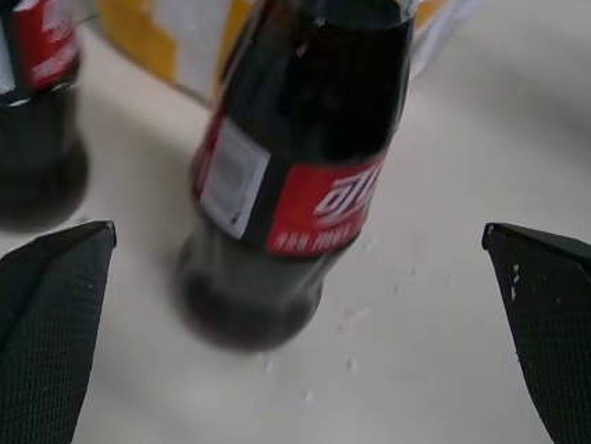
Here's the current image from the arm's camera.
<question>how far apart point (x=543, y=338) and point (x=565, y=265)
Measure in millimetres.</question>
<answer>About 14 millimetres apart.</answer>
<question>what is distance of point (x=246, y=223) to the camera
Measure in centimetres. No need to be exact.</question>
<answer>Estimated at 15 centimetres.</answer>
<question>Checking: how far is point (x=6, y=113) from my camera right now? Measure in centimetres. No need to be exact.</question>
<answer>It's 17 centimetres away.</answer>
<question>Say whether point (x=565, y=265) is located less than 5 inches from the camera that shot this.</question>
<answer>Yes</answer>
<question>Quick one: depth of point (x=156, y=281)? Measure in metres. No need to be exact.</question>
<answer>Roughly 0.22 metres from the viewpoint.</answer>
